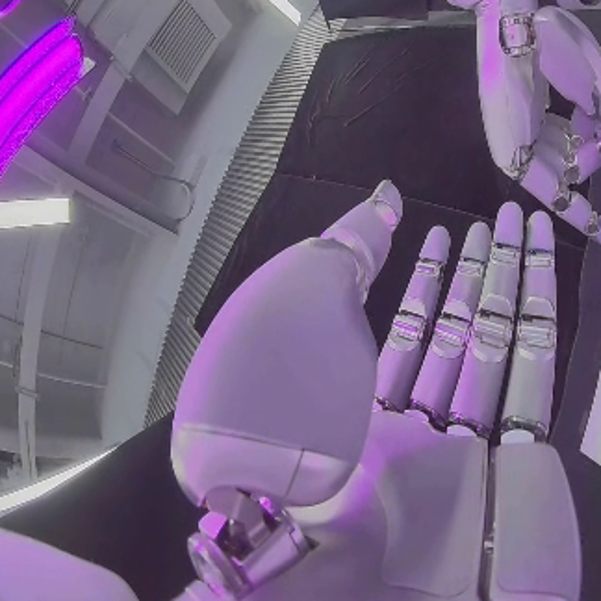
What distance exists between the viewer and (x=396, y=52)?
0.86 m

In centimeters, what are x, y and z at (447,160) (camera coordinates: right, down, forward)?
(47.4, -36.7, 66.4)

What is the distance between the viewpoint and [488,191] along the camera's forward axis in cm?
56.9

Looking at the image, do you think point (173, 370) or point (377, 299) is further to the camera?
point (173, 370)

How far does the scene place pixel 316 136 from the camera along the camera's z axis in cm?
104.6

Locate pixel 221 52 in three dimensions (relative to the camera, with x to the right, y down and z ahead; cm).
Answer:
(-75.1, -160.7, 166.3)

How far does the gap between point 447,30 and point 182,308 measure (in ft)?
6.09

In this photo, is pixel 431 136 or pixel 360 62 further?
pixel 360 62

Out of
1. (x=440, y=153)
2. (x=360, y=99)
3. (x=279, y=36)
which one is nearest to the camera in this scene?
(x=440, y=153)

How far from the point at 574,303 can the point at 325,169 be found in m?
0.96

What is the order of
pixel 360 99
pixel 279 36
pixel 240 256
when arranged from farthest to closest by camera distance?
pixel 279 36
pixel 240 256
pixel 360 99

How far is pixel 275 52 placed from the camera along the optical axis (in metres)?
1.47

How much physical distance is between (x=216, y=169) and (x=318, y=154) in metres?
0.86

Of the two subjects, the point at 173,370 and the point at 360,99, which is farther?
the point at 173,370

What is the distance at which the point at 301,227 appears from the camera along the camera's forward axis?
3.266 ft

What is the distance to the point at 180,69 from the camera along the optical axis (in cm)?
149.8

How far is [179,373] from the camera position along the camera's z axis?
136.5 centimetres

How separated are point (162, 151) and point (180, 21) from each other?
2.637 ft

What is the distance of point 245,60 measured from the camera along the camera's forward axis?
5.333 ft

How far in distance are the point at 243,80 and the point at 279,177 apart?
1.00 meters

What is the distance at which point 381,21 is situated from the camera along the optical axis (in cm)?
94.3

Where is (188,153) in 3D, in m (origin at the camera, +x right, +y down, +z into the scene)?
(-0.904, -0.872, 1.733)

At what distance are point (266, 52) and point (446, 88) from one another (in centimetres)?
146.8
